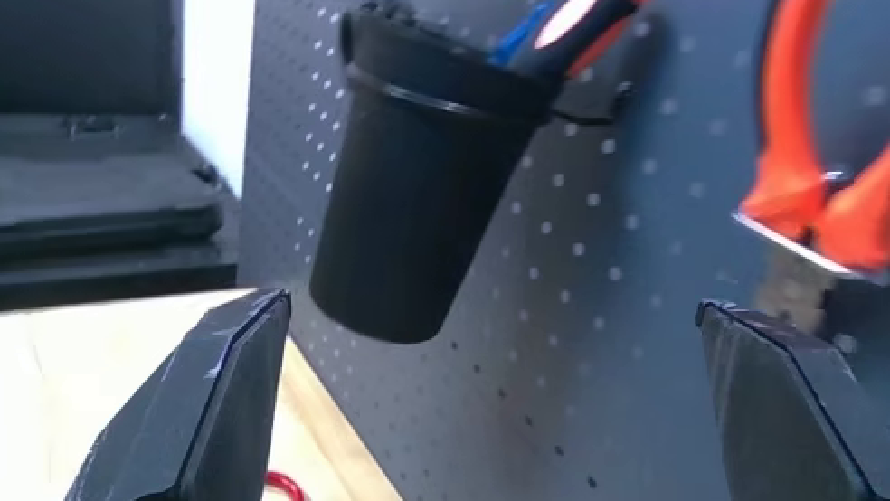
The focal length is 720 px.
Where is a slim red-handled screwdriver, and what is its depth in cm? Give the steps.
Pixel: (587, 22)
Edges: (564, 2), (609, 44)
Span in the image = √((609 − 564)² + (44 − 2)²) = 62 px
True span ≈ 2.3 cm
Distance from the camera = focal length × true span ÷ span in the image = 720 × 2.3 ÷ 62 = 26.7 cm
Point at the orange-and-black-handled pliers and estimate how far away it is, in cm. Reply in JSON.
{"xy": [852, 225], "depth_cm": 19.0}
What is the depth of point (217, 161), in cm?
129.5
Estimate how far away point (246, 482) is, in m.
0.102
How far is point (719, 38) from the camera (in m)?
0.257
